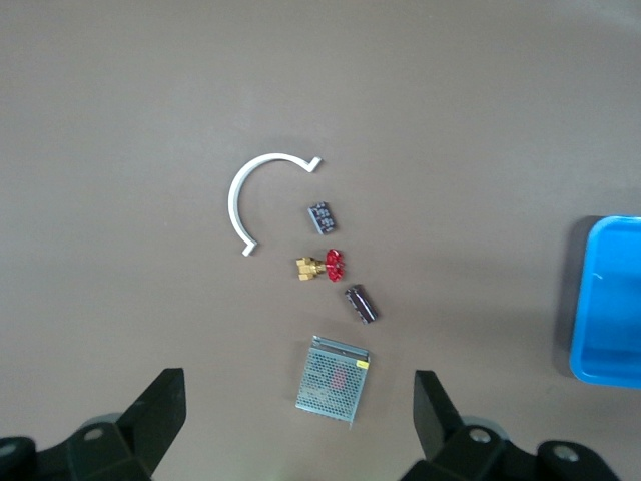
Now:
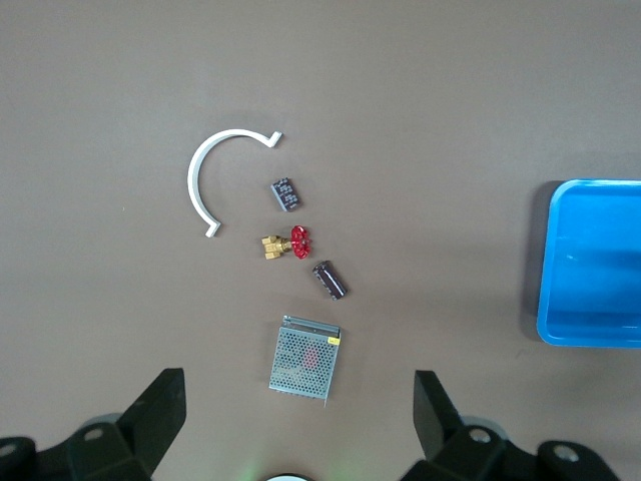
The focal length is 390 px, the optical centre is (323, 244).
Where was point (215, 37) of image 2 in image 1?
[262, 65]
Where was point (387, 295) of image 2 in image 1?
[417, 321]
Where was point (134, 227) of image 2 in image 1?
[174, 243]
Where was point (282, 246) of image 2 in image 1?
[316, 268]
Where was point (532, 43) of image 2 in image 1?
[574, 79]
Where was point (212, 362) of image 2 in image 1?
[241, 377]
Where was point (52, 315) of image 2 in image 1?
[92, 322]
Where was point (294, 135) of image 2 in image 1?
[333, 161]
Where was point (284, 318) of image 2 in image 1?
[314, 338]
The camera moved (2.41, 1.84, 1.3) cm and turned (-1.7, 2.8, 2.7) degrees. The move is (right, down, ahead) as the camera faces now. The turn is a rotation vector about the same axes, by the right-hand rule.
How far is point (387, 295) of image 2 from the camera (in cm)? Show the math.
In image 1: (417, 321)
Lens distortion: small
Without the rotation = (417, 321) rotated by (1.7, -2.8, -2.7) degrees = (400, 304)
Shift in x = 400 - 387 = 13 px
Pixels from centre = 400 - 323 = 77 px
Depth = (focal length * move right - pixels from centre * move ahead) / shift = (390 * 2.41 - 77 * 1.3) / 13 = (939.9 - 100.1) / 13 = 839.8 / 13 = 64.6 cm
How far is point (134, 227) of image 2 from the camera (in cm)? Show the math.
In image 1: (174, 243)
Lens distortion: small
Without the rotation = (174, 243) rotated by (1.7, -2.8, -2.7) degrees = (152, 239)
Shift in x = 152 - 134 = 18 px
Pixels from centre = 152 - 323 = -171 px
Depth = (focal length * move right - pixels from centre * move ahead) / shift = (390 * 2.41 - (-171) * 1.3) / 18 = (939.9 - (-222.3)) / 18 = 1162.2 / 18 = 64.6 cm
